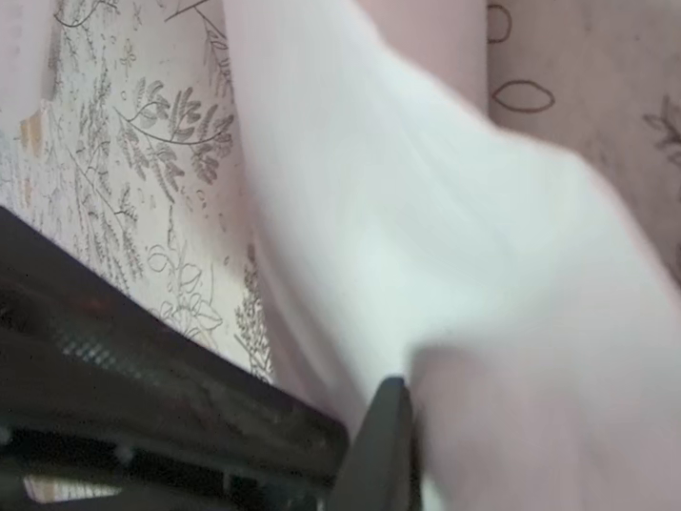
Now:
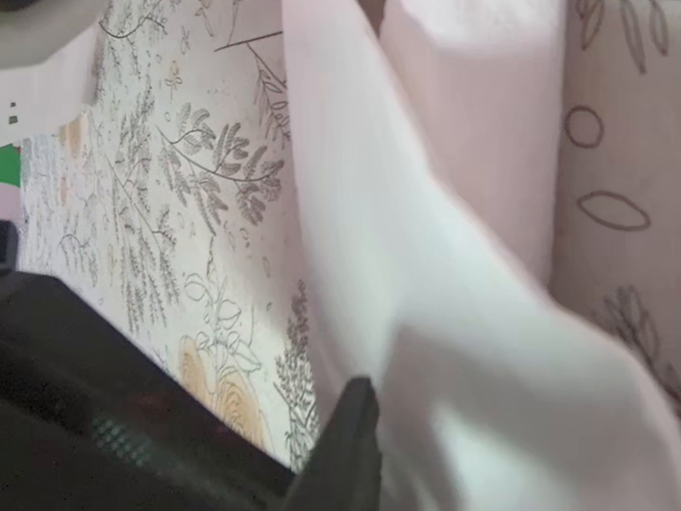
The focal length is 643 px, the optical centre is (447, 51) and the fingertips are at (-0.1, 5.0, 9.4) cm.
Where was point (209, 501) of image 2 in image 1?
[151, 387]
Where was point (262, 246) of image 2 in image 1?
[218, 203]
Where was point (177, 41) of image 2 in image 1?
[129, 19]
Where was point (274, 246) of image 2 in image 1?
[229, 200]
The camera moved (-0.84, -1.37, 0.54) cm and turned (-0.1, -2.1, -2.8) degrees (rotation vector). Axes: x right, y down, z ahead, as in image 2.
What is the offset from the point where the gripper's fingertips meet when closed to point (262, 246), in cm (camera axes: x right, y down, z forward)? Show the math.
In image 1: (218, 203)
Lens distortion: small
Corrected for the turn = (218, 203) rotated by (0.1, 2.1, 2.8) degrees = (237, 189)
Parallax in y = 189 - 246 = -57 px
Pixels from centre = 189 - 51 = 138 px
Depth = (focal length * move down - pixels from centre * move ahead) / parallax = (643 * (-1.37) - 138 * 0.54) / (-57) = (-880.91 - 74.52) / (-57) = -955.43 / (-57) = 16.8 cm
Right of the camera ~ -4.8 cm
Down from the camera ~ 4.8 cm
From the fingertips = (right, down, depth) - fingertips = (-4.8, 4.8, 16.8) - (-0.1, 5.0, 9.4) = (-4.7, -0.2, 7.4) cm
Between the fingers? no
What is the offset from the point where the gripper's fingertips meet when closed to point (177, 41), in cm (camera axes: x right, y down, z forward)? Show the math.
In image 1: (129, 19)
Lens distortion: small
Corrected for the turn = (129, 19) rotated by (0.1, 2.1, 2.8) degrees = (160, 4)
Parallax in y = 4 - 41 = -37 px
Pixels from centre = 4 - 51 = -47 px
Depth = (focal length * move down - pixels from centre * move ahead) / parallax = (643 * (-1.37) - (-47) * 0.54) / (-37) = (-880.91 - (-25.38)) / (-37) = -855.53 / (-37) = 23.1 cm
Right of the camera = (x - centre x) * depth / focal length = (177 - 447) * 23.1 / 643 = -9.7 cm
Down from the camera = (y - centre y) * depth / focal length = (41 - 51) * 23.1 / 643 = -0.4 cm
From the fingertips = (right, down, depth) - fingertips = (-9.7, -0.4, 23.1) - (-0.1, 5.0, 9.4) = (-9.6, -5.4, 13.7) cm
Between the fingers? no
